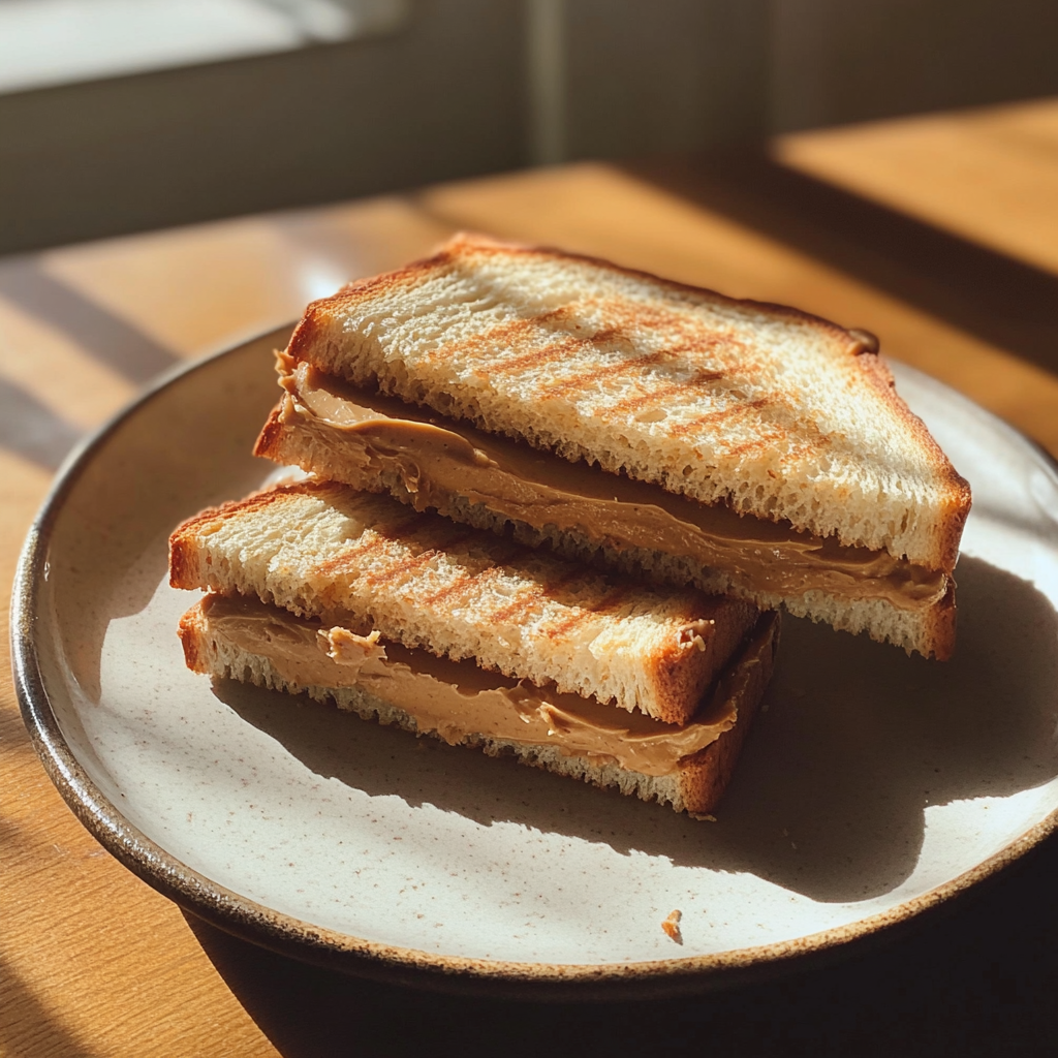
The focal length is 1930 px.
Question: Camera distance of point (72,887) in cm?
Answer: 29.9 centimetres.

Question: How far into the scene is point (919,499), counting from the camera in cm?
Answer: 32.3 centimetres.

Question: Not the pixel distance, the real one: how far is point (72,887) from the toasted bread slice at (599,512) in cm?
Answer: 10.8 centimetres.

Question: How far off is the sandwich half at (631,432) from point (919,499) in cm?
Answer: 5.0 centimetres.

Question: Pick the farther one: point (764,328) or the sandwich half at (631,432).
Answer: Point (764,328).

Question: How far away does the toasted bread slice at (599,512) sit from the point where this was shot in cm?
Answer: 33.5 centimetres.

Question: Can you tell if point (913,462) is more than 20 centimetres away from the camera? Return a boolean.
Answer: True

